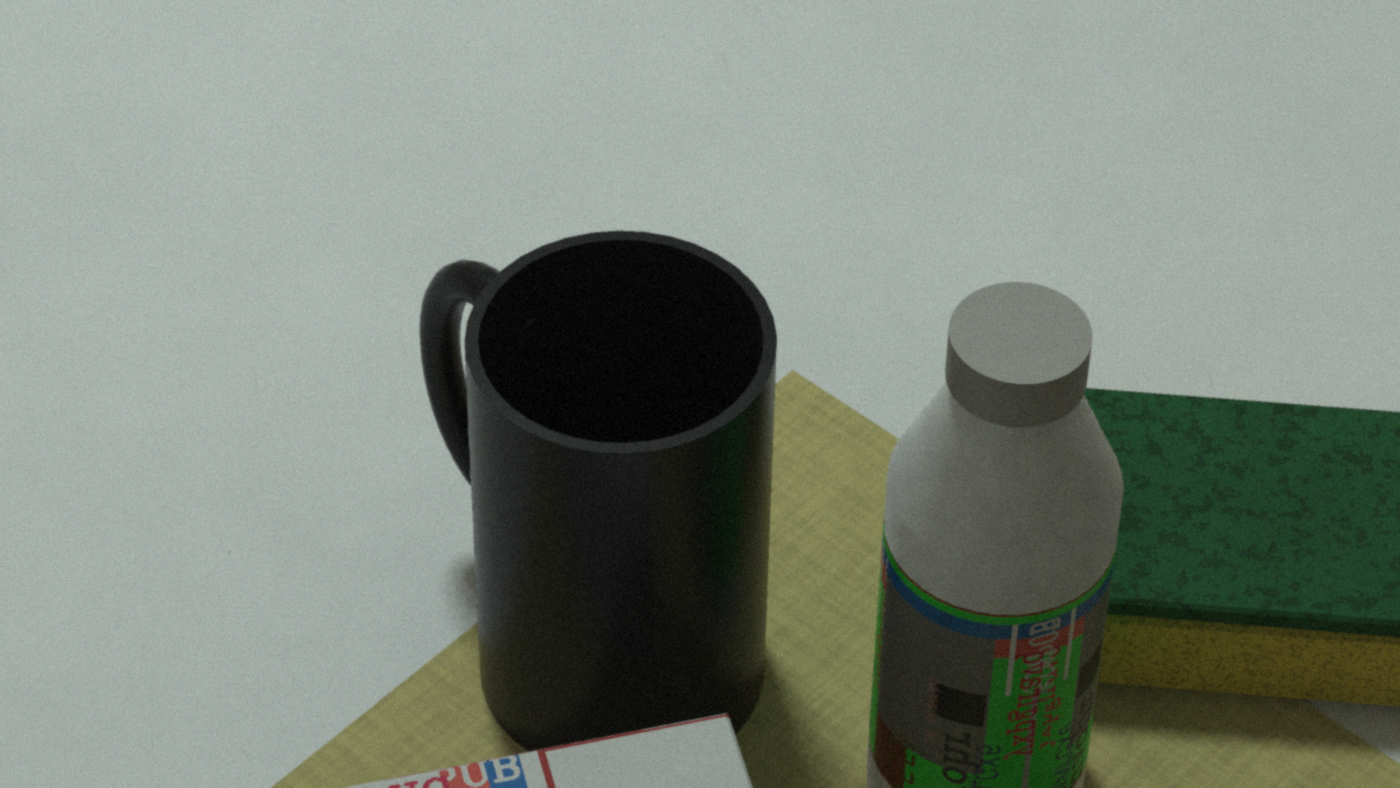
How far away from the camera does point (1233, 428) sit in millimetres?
938

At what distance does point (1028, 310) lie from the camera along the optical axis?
0.799 m

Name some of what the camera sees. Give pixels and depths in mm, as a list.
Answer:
- mug (606, 529): 837 mm

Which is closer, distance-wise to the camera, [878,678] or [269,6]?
[878,678]

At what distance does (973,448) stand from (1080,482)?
25mm

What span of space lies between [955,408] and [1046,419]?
0.069 feet

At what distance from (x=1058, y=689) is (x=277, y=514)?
0.220 meters

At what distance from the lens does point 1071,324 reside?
796 millimetres

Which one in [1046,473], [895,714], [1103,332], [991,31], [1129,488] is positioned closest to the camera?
[1046,473]

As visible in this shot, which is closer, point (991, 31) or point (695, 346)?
point (695, 346)

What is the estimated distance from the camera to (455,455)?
927 mm

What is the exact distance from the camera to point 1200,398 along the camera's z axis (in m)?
0.945

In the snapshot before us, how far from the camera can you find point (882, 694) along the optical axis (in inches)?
34.10

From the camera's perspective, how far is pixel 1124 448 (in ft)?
3.059

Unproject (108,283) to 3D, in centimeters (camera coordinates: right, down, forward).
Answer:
(-15.7, -2.9, 101.4)

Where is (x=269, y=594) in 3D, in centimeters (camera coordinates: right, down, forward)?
(-10.6, 4.9, 94.0)

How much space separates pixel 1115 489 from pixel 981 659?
0.158 ft

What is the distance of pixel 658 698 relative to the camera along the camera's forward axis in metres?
0.881
